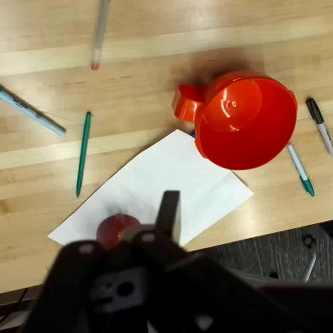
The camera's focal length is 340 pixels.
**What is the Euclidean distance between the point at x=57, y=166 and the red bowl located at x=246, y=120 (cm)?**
About 29.2cm, straight-line.

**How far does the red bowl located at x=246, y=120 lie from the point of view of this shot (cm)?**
Somewhere near 52.1cm.

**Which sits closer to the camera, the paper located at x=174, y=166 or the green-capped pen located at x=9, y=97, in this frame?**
The green-capped pen is the nearer one.

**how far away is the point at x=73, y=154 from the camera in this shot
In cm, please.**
Its depth is about 51.9cm.

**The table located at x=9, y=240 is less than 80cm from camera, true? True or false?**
True

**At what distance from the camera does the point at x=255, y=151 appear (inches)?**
I'd say 19.4in.

